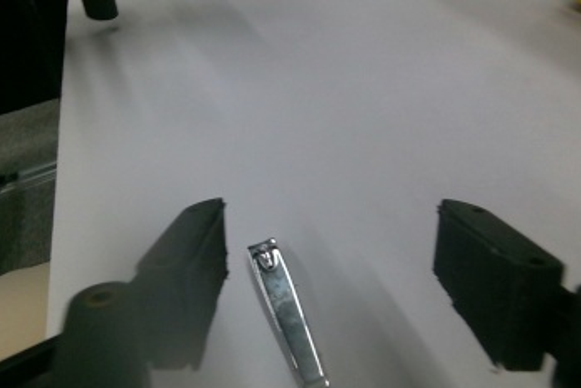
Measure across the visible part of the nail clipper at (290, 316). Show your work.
Physical size ~ 1.1 cm
Edge pixels: (274, 323), (302, 312)
Size in pixels = sqrt((302 - 274)**2 + (323 - 312)**2) = 30 px
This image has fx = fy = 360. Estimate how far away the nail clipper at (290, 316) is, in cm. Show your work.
Depth = focal length * physical size / size in pixels = 360 * 1.1 / 30 = 13.2 cm
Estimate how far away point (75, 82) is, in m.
0.25
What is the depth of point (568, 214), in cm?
15.1
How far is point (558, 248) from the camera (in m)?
0.14
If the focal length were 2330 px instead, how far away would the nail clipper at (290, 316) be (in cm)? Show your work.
Depth = focal length * physical size / size in pixels = 2330 * 1.1 / 30 = 85.4 cm
